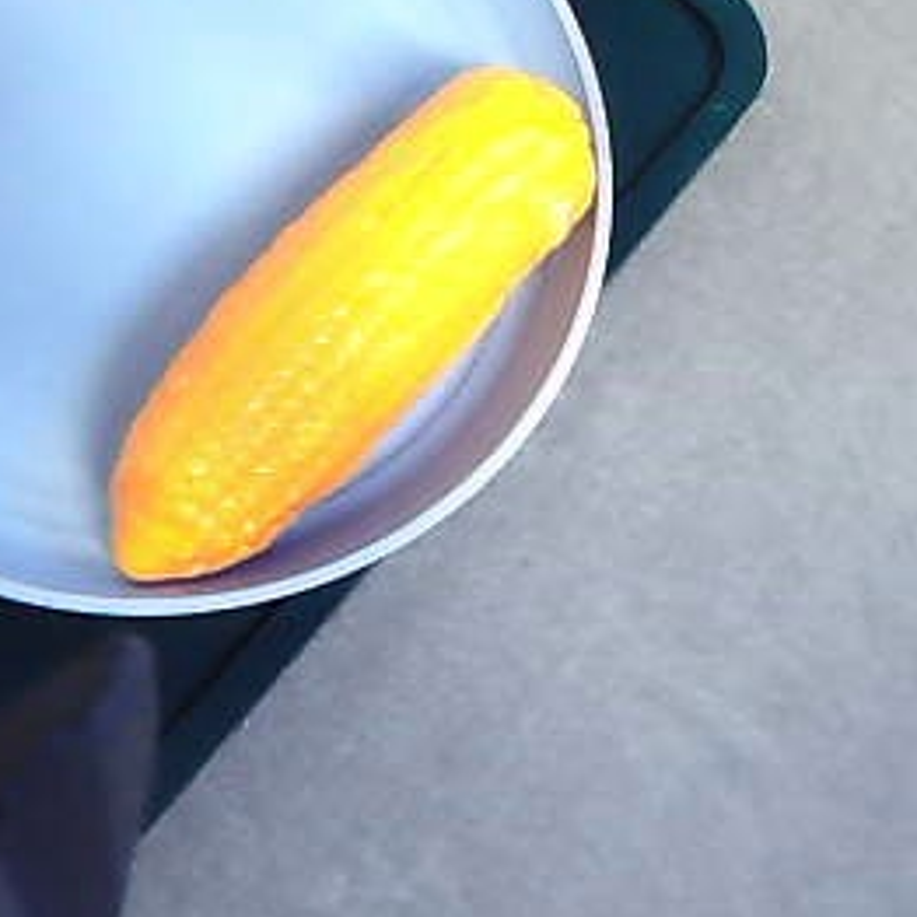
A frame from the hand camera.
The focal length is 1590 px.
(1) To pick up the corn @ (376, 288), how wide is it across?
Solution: ~0.045 m.
